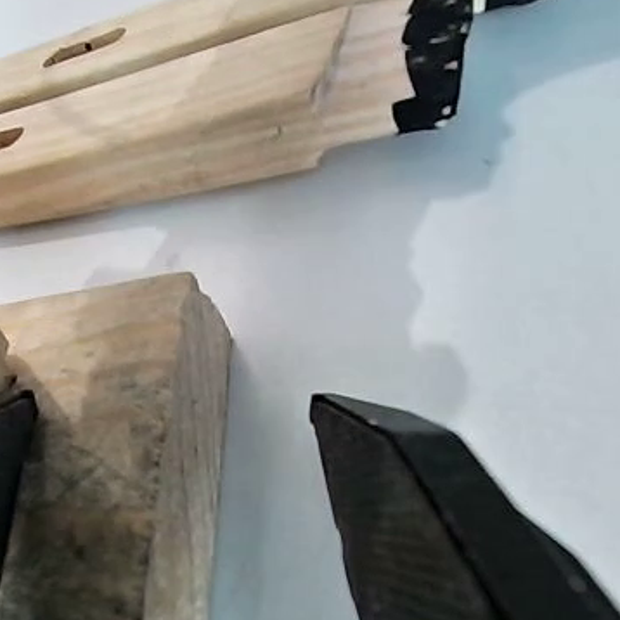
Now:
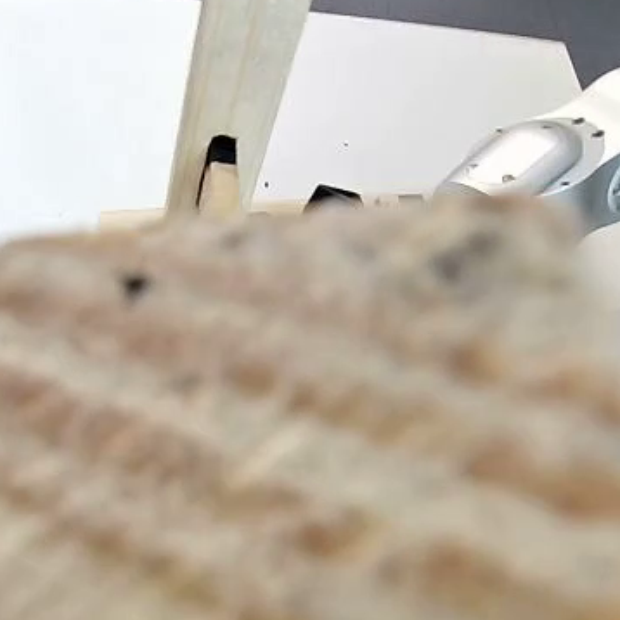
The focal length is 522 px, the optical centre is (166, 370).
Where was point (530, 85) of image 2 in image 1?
out of view
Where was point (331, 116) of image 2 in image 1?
out of view
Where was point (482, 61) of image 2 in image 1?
out of view
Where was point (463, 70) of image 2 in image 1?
out of view
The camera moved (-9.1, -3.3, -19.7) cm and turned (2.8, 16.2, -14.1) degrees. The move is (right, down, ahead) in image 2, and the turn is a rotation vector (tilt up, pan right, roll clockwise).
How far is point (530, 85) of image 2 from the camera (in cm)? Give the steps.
Same point in image 1: out of view, so can't triangulate
Depth ≈ 52.0 cm
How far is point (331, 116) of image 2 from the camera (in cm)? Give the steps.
Same point in image 1: out of view, so can't triangulate
Depth ≈ 48.4 cm
